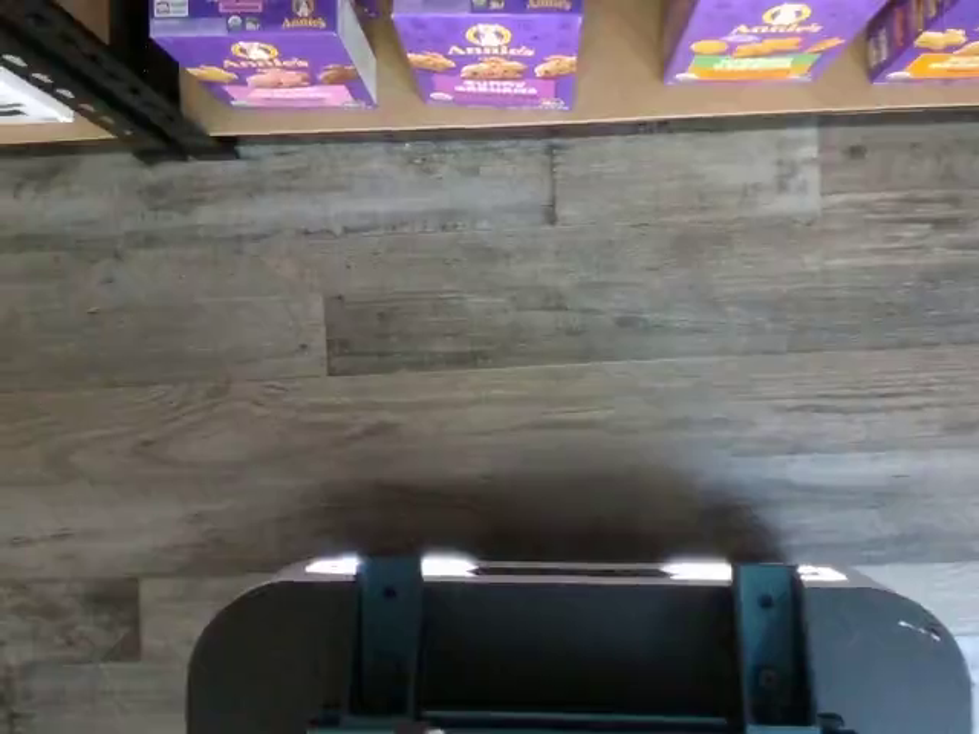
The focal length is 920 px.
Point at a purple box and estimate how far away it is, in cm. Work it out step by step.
Pixel: (478, 52)
Edge pixels: (407, 55), (577, 55)
Apparent size = 577 - 407 = 170 px
True size ≈ 13.6 cm
Distance = focal length × true size / apparent size = 920 × 13.6 / 170 = 73.6 cm
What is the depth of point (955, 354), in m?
0.911
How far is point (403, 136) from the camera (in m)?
0.942
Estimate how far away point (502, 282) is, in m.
0.932
